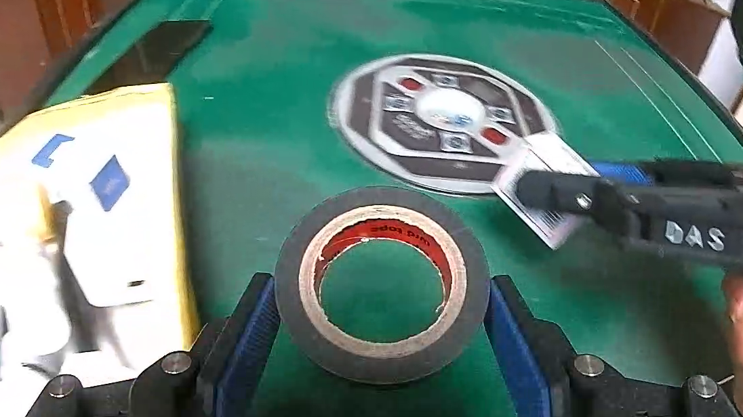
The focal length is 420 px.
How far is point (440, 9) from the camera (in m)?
0.516
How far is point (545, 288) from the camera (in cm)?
22.4
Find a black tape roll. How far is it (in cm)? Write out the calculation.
Position in the image: (354, 217)
Endpoints: (276, 285), (488, 285)
Apparent size = 488 - 276 = 212 px
True size ≈ 5.7 cm
Distance = focal length · true size / apparent size = 420 · 5.7 / 212 = 11.3 cm
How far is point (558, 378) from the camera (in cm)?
6.9
